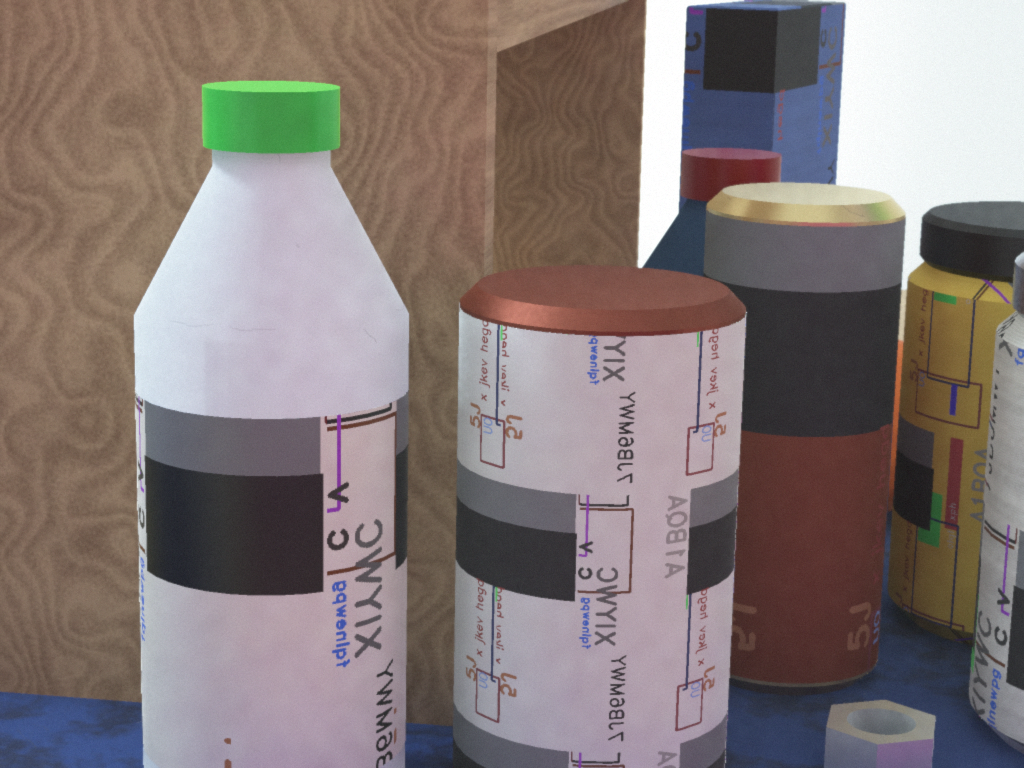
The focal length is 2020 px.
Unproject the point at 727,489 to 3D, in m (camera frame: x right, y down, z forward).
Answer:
(0.049, 0.024, 0.460)

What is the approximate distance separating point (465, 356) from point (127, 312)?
103 mm

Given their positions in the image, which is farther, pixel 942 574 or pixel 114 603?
pixel 942 574

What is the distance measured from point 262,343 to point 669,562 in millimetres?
103

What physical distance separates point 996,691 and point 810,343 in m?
0.100

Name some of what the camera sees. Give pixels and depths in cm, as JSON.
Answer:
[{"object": "can", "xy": [596, 518], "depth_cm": 44.4}]

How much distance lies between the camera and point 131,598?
1.737 feet

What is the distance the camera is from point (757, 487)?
53.6 centimetres

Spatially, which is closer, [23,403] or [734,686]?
[23,403]

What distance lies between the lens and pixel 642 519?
0.445 m

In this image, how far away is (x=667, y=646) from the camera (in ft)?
1.492

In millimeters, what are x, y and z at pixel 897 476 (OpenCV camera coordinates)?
(115, 28, 606)

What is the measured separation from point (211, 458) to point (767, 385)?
0.163 meters

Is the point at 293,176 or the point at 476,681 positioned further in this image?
the point at 476,681

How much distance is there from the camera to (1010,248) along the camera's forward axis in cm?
56.1

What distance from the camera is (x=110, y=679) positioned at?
53.5 centimetres

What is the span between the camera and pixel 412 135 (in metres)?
0.492

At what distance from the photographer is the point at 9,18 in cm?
50.0
